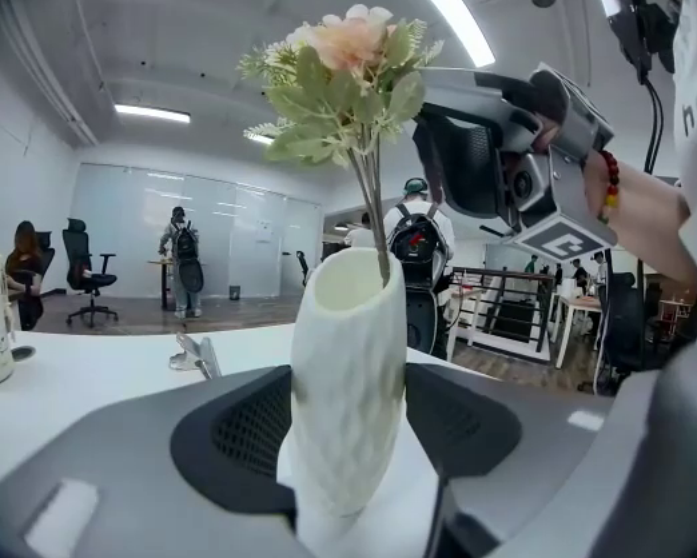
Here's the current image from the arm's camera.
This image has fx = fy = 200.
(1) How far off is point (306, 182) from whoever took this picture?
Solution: 459.9 centimeters
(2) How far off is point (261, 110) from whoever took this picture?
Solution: 265.8 centimeters
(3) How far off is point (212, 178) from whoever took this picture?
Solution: 325.5 centimeters
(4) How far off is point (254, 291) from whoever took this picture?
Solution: 410.3 centimeters
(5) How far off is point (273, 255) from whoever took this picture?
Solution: 431.7 centimeters
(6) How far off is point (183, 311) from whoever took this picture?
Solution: 229.9 centimeters
